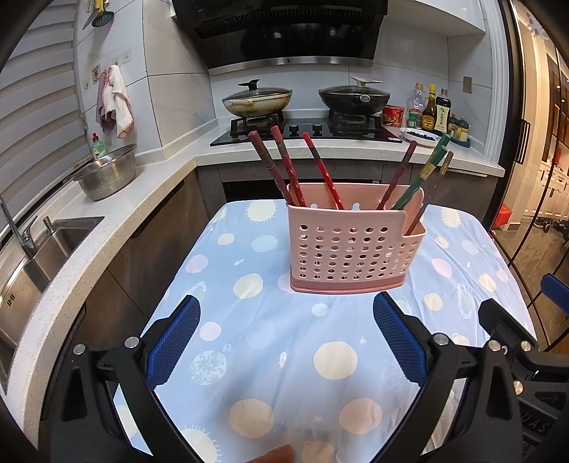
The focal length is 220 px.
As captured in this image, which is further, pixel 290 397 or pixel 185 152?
pixel 185 152

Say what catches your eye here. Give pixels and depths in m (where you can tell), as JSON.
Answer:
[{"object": "steel colander", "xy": [106, 174], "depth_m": 0.513}, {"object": "pink perforated utensil holder", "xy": [352, 245], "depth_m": 0.256}, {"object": "blue spotted cloth", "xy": [284, 338], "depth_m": 0.262}, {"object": "sink", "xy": [32, 263]}]

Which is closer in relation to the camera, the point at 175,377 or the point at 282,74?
the point at 175,377

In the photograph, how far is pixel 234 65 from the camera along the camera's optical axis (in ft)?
3.03

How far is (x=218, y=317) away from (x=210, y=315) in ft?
0.04

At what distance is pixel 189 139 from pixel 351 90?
29.57 inches

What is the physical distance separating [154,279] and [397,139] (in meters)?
0.97

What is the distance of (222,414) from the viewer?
179 millimetres

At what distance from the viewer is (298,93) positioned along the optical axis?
1.06m

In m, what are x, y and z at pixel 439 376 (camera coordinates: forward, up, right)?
(0.046, -0.047, 0.050)

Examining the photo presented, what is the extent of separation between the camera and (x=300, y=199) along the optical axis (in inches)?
10.81

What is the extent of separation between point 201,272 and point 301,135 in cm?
65.3

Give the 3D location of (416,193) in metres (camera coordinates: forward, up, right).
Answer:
(0.265, 0.052, 0.186)

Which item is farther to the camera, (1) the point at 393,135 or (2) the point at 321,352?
(1) the point at 393,135

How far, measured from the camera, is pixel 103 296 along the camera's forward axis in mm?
342

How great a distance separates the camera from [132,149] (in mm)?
573

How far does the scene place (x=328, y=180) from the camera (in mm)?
269

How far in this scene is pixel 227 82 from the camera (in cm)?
103.4
